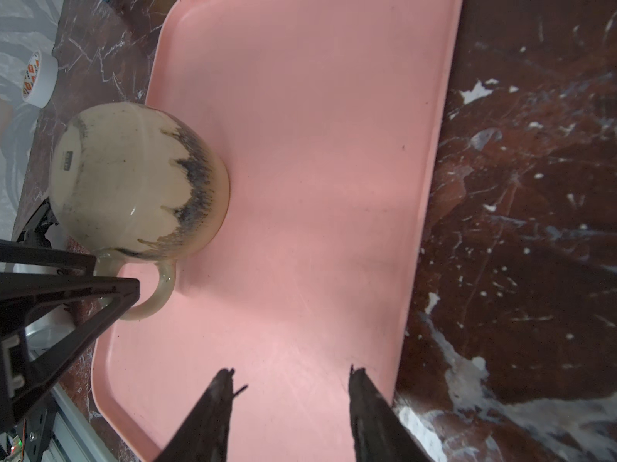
Where in the image do you see a mug, and how far from the camera (in inches)?
[135, 180], 5.4 inches
Work out how much farther the spot at [82, 79] lies from the camera than the spot at [377, 373] does. [inches]
9.6 inches.
Determine whether the spot at [48, 168] or the spot at [553, 152] is closer to the camera.
The spot at [553, 152].
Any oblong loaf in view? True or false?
False.
